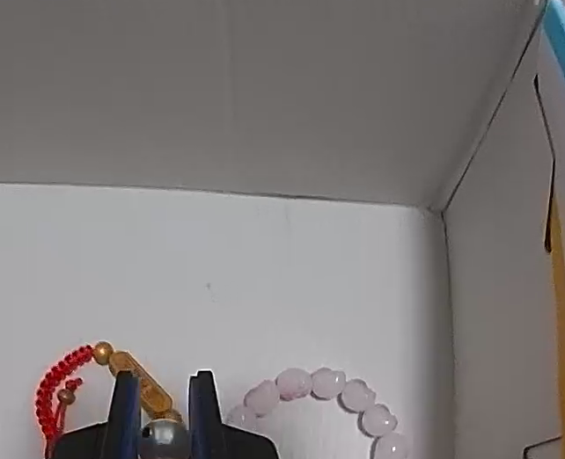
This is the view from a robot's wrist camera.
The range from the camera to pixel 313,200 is 0.227 metres.
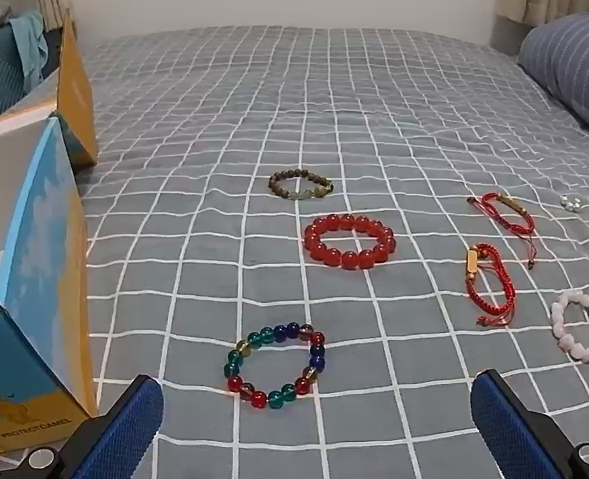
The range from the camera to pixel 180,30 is 1.041 metres.
